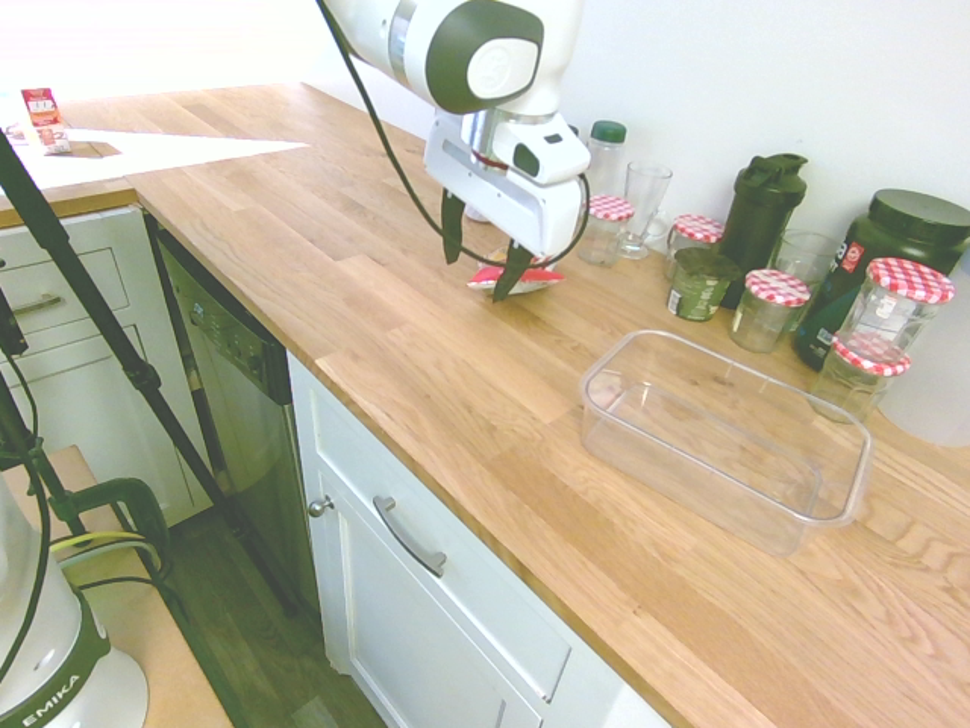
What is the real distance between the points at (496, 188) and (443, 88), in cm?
16.1
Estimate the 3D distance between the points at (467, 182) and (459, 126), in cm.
5.5
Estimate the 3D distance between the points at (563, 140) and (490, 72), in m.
0.12
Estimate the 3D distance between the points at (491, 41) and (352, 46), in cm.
14.2
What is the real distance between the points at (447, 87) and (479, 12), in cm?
5.3
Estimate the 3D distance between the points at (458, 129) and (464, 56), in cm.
17.8
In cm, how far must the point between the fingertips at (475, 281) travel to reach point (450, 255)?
4.3
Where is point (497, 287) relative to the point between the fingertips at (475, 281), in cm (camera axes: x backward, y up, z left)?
4.3, -1.3, -2.6
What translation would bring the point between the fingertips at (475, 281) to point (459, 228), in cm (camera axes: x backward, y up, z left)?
1.6, 6.0, 1.7
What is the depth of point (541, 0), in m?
0.46
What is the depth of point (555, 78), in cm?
51.6
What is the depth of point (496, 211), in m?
0.60
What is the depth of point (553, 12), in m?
0.47
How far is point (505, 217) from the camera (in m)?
0.60
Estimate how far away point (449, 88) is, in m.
0.44
